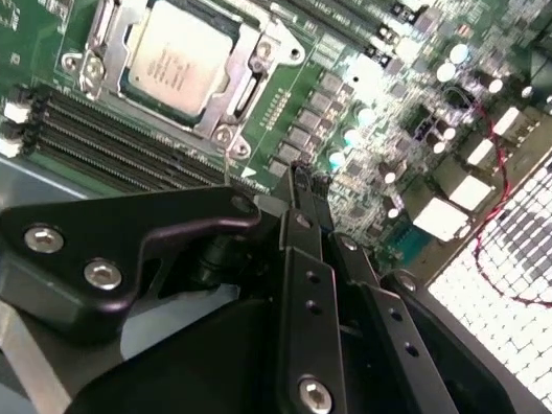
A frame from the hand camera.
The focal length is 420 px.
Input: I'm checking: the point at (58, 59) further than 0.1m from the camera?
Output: Yes
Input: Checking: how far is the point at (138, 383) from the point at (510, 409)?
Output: 7.4cm
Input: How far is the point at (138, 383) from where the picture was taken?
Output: 6.2cm
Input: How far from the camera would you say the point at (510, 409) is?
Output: 8.4cm
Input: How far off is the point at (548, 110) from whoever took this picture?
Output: 18.7cm
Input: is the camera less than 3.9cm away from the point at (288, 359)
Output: No
